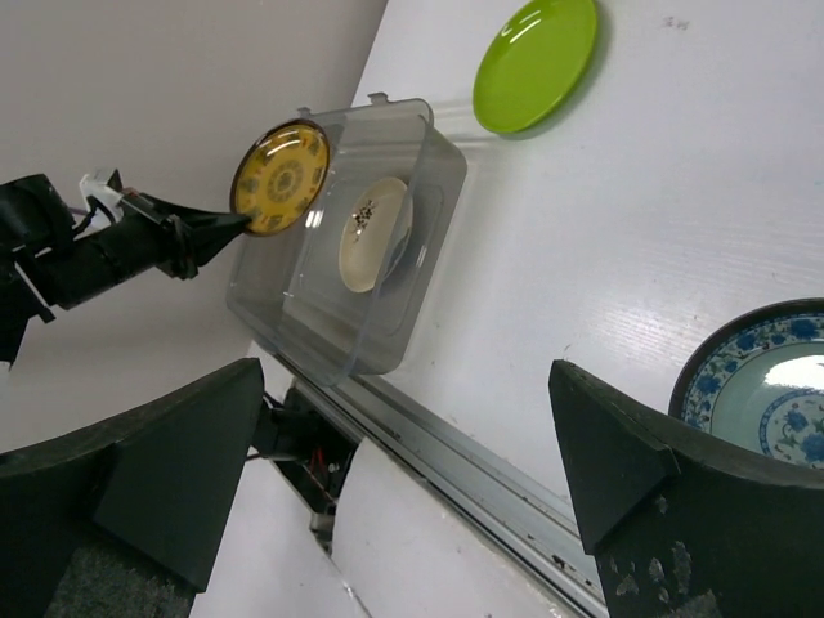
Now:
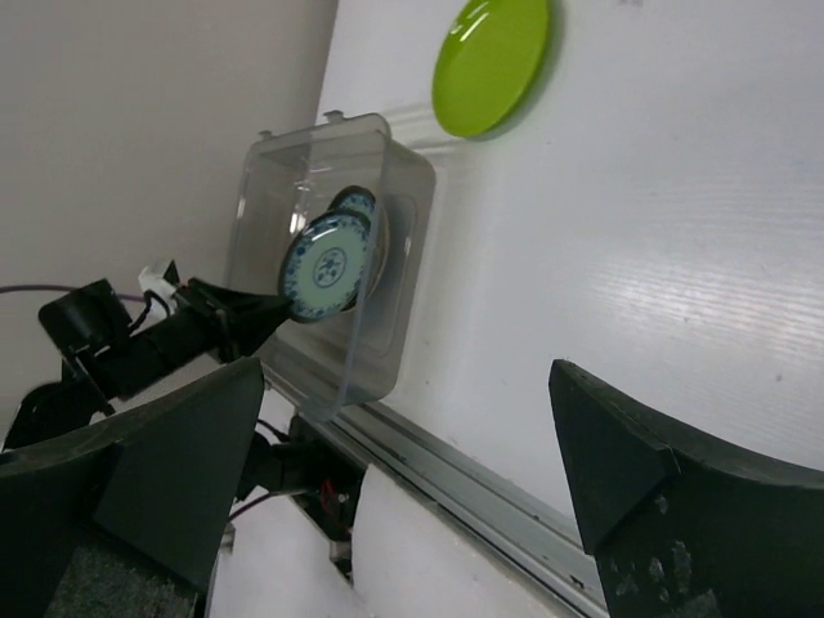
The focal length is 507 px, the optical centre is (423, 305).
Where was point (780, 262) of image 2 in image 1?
[790, 273]
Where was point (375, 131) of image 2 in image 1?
[418, 117]
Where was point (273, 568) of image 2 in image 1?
[249, 535]
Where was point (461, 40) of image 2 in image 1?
[510, 42]
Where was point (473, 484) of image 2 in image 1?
[466, 463]
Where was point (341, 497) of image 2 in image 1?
[332, 467]
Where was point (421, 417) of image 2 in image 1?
[422, 396]
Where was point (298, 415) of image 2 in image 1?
[295, 387]
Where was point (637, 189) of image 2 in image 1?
[662, 197]
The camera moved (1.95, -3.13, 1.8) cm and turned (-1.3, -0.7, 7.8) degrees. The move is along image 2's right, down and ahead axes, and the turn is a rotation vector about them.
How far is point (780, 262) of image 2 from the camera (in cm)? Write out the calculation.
Match in image 1: (790, 273)
Lens distortion: small
Without the rotation = (790, 273) rotated by (1.3, 0.7, -7.8) degrees = (792, 211)
Disparity in y = 211 - 262 = -51 px
Pixels from centre = 211 - 305 = -94 px
Depth = (focal length * move down - pixels from centre * move ahead) / disparity = (507 * (-3.13) - (-94) * 1.8) / (-51) = (-1586.91 - (-169.2)) / (-51) = -1417.71 / (-51) = 27.8 cm
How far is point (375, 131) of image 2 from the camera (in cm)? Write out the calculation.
Match in image 1: (418, 117)
Lens distortion: small
Without the rotation = (418, 117) rotated by (1.3, 0.7, -7.8) degrees = (398, 106)
Disparity in y = 106 - 131 = -25 px
Pixels from centre = 106 - 305 = -199 px
Depth = (focal length * move down - pixels from centre * move ahead) / disparity = (507 * (-3.13) - (-199) * 1.8) / (-25) = (-1586.91 - (-358.2)) / (-25) = -1228.71 / (-25) = 49.1 cm
